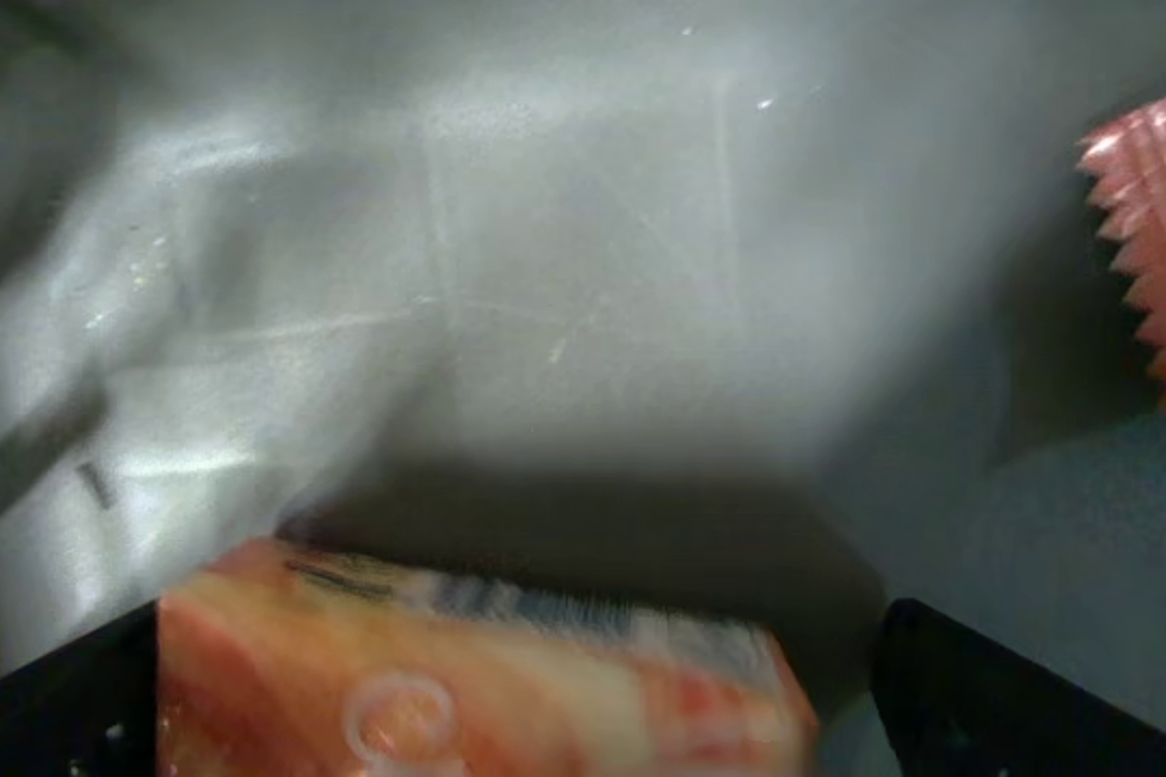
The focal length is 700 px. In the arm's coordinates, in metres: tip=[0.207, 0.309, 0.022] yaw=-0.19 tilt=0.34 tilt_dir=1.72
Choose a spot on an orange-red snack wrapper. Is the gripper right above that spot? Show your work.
Orange-red snack wrapper: pixel (355, 665)
Where the gripper would land: (529, 637)
Offset right in the image: about -0.015 m
Offset up in the image: about 0.007 m (measured parallel to the ground, though from here the point appears below the landing spot)
Image right, in the arm's axes = (cos(yaw), sin(yaw)) = (cos(-0.19), sin(-0.19)) = (0.982, -0.189)
Image up, in the arm's axes = (-sin(yaw), cos(yaw)) = (0.189, 0.982)
Move = offset right * image right + offset up * image up = -0.015 * (0.982, -0.189) + 0.007 * (0.189, 0.982) = (-0.013, 0.010) m
Target = tip + move = (0.207, 0.309) + (-0.013, 0.010) = (0.194, 0.319) m
Length of the move = sqrt((-0.013)^2 + 0.010^2) = 0.016 m
Lined up (within 0.02 m)? 0.016 < 0.02, so yes
